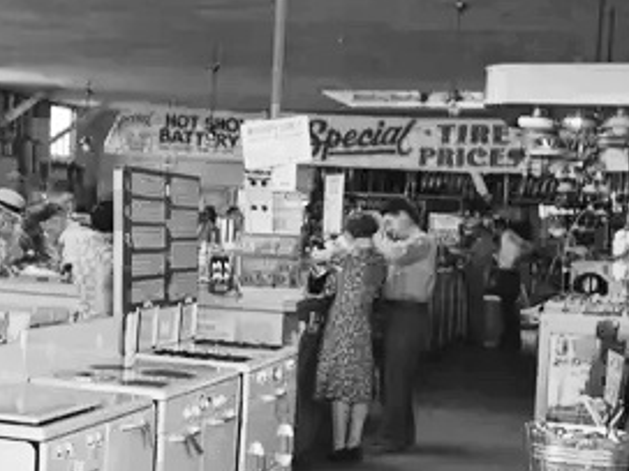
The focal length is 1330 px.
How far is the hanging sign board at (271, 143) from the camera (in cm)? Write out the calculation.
Opposite edges: (239, 142), (311, 142)
Physical size ≈ 37.9 cm
Apparent size = 311 − 239 = 72 px
Distance = focal length × physical size / apparent size = 1330 × 37.9 / 72 = 700.1 cm
